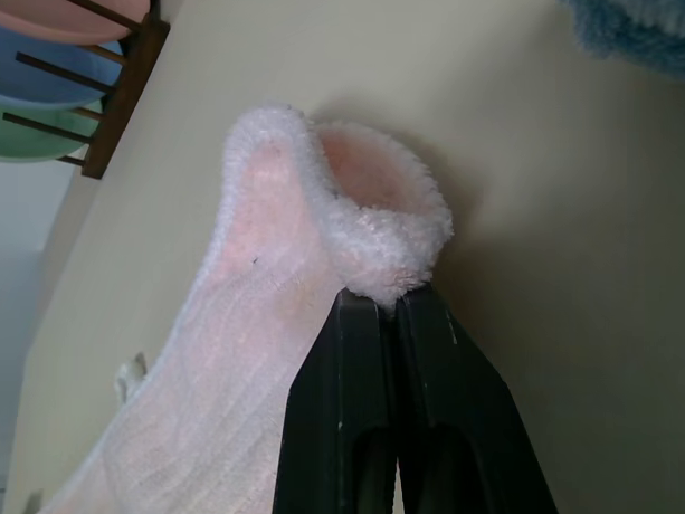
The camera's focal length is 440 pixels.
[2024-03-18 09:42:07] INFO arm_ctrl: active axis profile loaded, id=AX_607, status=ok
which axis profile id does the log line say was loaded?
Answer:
it's AX_607
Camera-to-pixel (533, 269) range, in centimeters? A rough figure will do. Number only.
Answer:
9
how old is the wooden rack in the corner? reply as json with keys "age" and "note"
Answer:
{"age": null, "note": "can't tell from the photo"}
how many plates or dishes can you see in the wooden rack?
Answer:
there are three in view.
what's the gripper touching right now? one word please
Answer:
cloth
